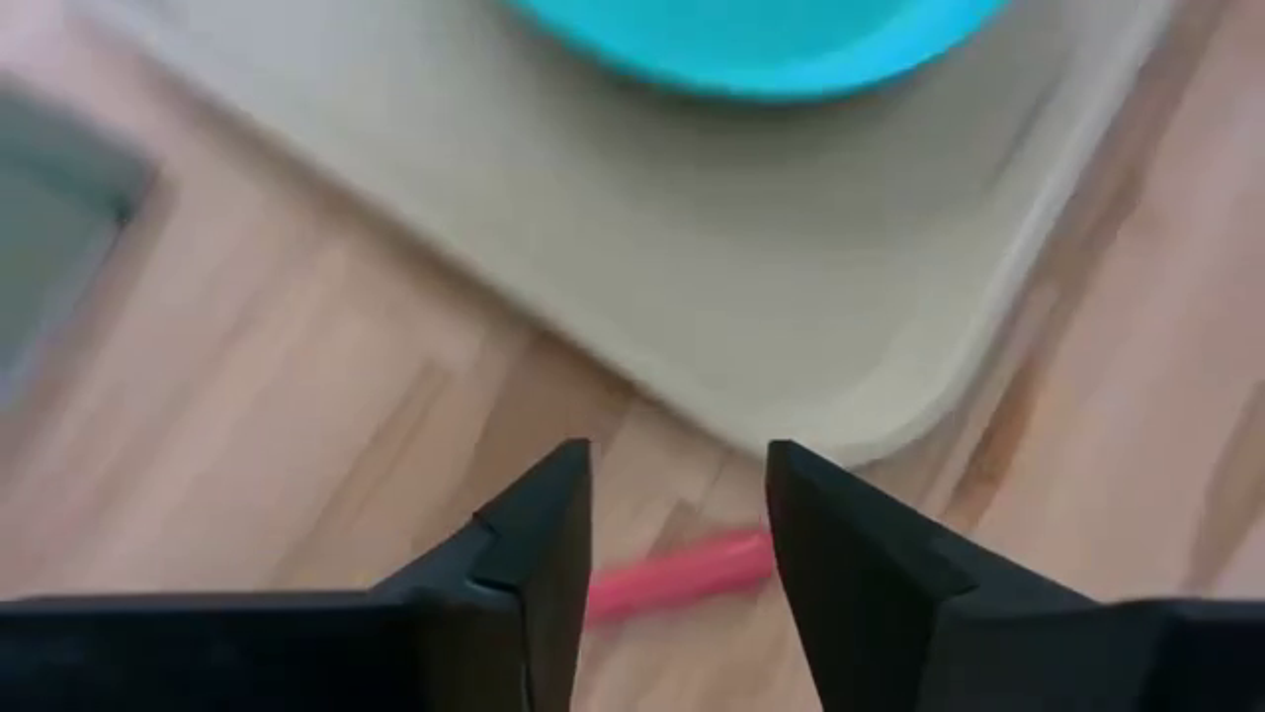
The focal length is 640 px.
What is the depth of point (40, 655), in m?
0.035
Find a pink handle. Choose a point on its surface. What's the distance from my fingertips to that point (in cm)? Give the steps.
Where the fingertips would meet: pixel (696, 473), depth ~ 11.0 cm
Pink handle: pixel (680, 574), depth ~ 23.8 cm
Ahead = object depth - fingertip depth = 23.8 - 11.0 = 12.8 cm
Right of the fingertips ~ 0.6 cm
Down from the fingertips ~ 6.0 cm
Distance = sqrt(ahead**2 + right**2 + down**2) = sqrt(12.8**2 + 0.6**2 + 6.0**2) = 14.1 cm
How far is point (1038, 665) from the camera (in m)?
0.046
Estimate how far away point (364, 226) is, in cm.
22.9
